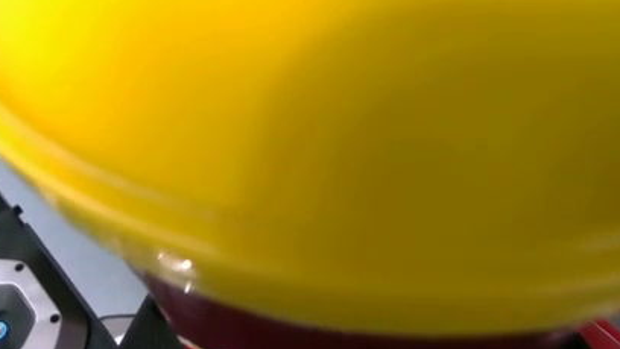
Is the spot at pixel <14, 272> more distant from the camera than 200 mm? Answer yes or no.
yes
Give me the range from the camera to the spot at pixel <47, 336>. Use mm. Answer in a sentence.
From the viewpoint of this photo, the spot at pixel <47, 336> is 384 mm away.
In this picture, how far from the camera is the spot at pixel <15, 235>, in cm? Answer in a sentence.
Along the camera's viewing axis, the spot at pixel <15, 235> is 43.4 cm out.
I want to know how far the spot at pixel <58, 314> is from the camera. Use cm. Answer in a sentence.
The estimated depth of the spot at pixel <58, 314> from the camera is 39.3 cm.
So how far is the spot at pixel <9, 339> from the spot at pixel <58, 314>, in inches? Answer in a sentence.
Measured point to point, the spot at pixel <9, 339> and the spot at pixel <58, 314> are 1.7 in apart.
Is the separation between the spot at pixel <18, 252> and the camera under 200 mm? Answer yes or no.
no
